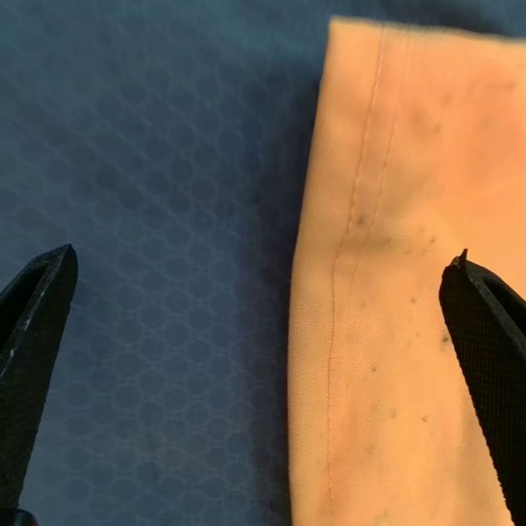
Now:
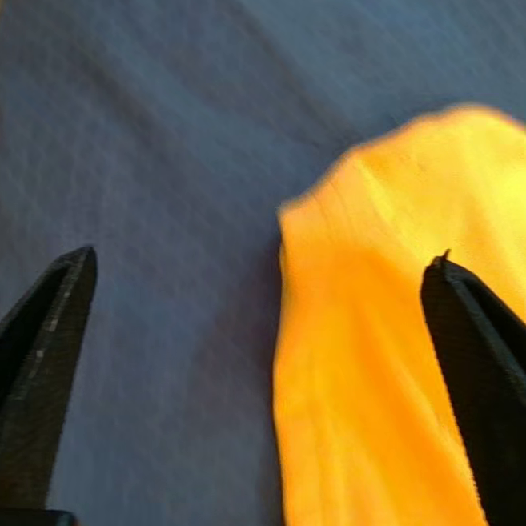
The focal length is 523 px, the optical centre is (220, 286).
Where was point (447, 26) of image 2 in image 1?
out of view
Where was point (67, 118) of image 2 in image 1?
out of view
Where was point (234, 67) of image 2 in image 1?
out of view
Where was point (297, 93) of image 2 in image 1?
out of view
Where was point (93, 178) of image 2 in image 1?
out of view
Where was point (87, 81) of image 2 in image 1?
out of view
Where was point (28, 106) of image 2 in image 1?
out of view
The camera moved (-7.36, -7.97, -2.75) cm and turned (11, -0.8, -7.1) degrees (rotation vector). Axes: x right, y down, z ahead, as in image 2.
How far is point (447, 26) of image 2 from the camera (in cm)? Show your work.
In image 1: out of view, so can't triangulate
Estimated depth ≈ 20.2 cm
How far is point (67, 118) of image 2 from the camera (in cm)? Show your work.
In image 1: out of view, so can't triangulate
Estimated depth ≈ 18.4 cm
